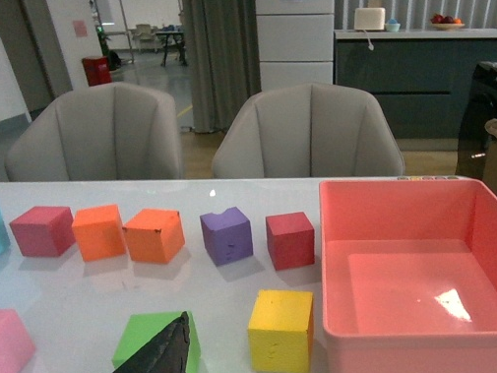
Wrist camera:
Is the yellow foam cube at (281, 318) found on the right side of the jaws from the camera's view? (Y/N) N.
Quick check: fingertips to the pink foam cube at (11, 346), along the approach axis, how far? 21.1cm.
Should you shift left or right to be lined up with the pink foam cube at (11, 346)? Left.
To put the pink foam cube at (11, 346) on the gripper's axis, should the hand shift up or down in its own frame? Down.
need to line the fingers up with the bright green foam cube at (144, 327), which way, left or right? Left.
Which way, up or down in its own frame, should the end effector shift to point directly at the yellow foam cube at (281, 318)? Down.
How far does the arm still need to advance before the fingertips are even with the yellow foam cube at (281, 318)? 22.0cm.
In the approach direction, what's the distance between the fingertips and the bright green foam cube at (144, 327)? 20.8cm.
